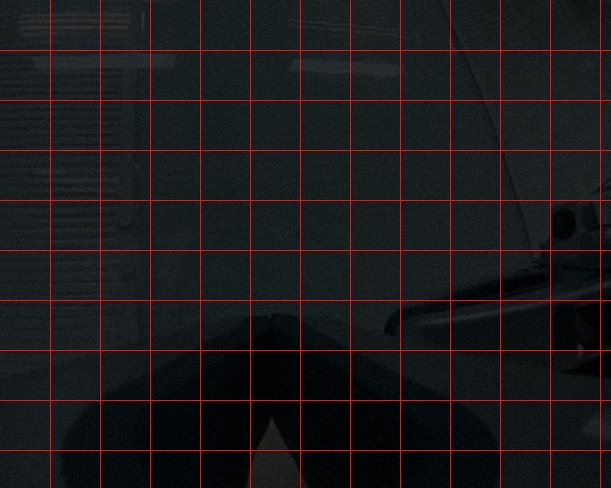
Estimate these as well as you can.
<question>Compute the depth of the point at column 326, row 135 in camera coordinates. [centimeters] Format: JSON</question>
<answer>{"value_cm": 85.6}</answer>
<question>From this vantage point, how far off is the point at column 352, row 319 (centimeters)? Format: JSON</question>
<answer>{"value_cm": 82.2}</answer>
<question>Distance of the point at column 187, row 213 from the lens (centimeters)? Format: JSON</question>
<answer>{"value_cm": 72.7}</answer>
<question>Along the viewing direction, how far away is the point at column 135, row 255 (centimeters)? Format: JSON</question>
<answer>{"value_cm": 68.1}</answer>
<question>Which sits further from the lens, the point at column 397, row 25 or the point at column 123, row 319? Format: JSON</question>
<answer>{"value": "point at column 397, row 25"}</answer>
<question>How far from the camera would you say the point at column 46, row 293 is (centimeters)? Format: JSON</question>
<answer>{"value_cm": 62.5}</answer>
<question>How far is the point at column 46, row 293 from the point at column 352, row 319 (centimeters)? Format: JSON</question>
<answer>{"value_cm": 64.6}</answer>
